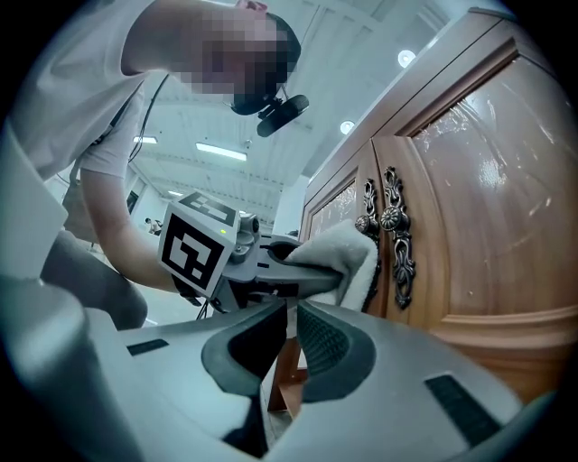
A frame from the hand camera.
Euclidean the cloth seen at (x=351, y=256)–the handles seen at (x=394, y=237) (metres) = 0.044
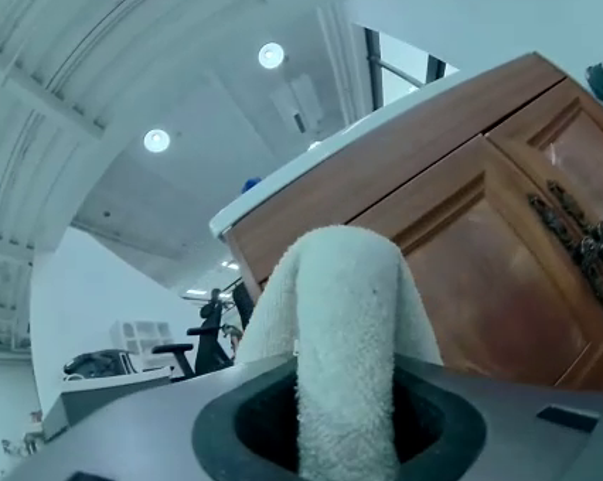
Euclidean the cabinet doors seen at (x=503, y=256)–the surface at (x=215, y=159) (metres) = 6.615
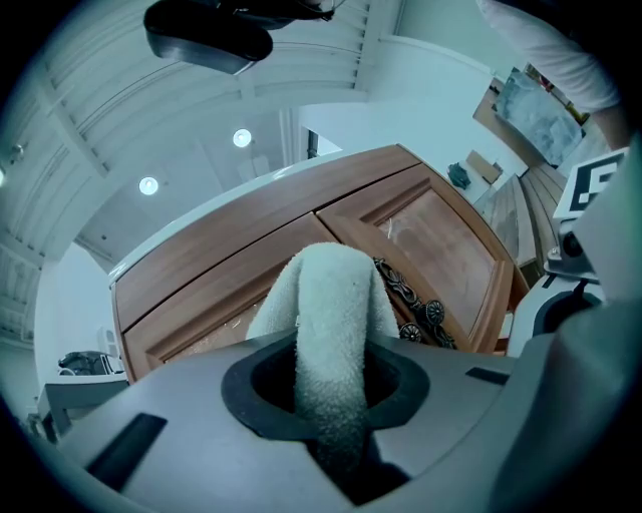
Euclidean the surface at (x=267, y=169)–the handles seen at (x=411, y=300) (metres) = 6.598
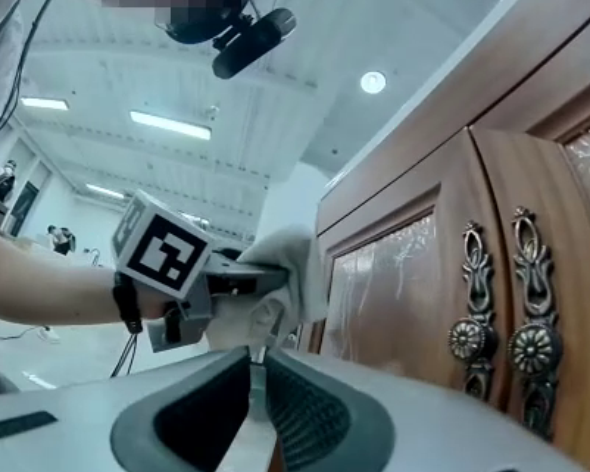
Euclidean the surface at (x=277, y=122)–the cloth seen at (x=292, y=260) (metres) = 3.093
